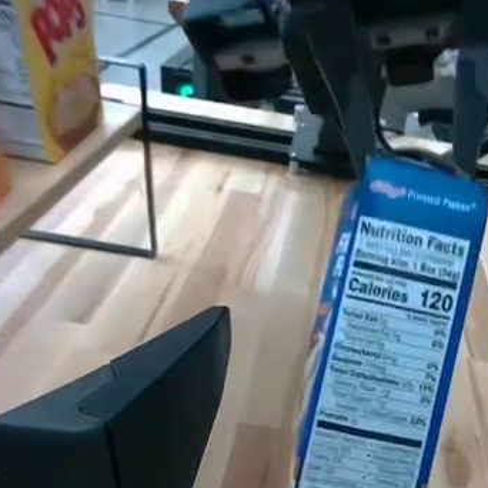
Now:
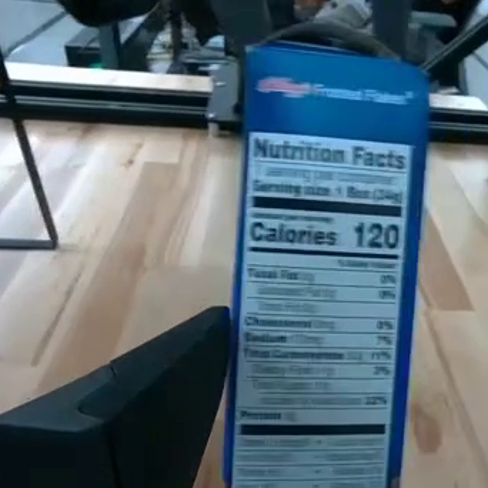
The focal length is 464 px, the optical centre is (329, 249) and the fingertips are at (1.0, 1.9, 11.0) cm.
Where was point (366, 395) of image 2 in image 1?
[411, 416]
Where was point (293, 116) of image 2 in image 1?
[390, 209]
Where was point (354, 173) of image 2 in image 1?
[427, 254]
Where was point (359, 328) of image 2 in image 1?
[413, 365]
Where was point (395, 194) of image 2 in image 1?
[454, 274]
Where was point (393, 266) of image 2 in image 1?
[445, 324]
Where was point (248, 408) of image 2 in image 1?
[326, 409]
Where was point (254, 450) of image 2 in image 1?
[325, 440]
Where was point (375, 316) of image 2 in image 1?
[427, 358]
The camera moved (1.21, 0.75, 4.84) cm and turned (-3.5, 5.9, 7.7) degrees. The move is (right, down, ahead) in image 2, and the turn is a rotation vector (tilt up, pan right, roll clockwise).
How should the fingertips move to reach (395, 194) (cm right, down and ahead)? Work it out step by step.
Match in image 1: (454, 274)
Lens distortion: small
Corrected for the turn = (454, 274) rotated by (3.5, -5.9, -7.7) degrees = (404, 232)
Disparity in y = 232 − 194 = 38 px
Pixels from centre = 232 − 249 = -17 px
Depth = (focal length × move down − pixels from centre × move ahead) / disparity = (464 × 0.75 − (-17) × 4.84) / 38 = (348 − (-82.28)) / 38 = 430.28 / 38 = 11.3 cm
Right of the camera = (x − centre x) × depth / focal length = (395 − 329) × 11.3 / 464 = 1.6 cm
Down from the camera = (y − centre y) × depth / focal length = (194 − 249) × 11.3 / 464 = -1.3 cm
Offset = (right, down, depth) − fingertips = (1.6, -1.3, 11.3) − (1.0, 1.9, 11.0) = (0.6, -3.2, 0.3) cm
If I closed now, would that point be between the fingertips? no
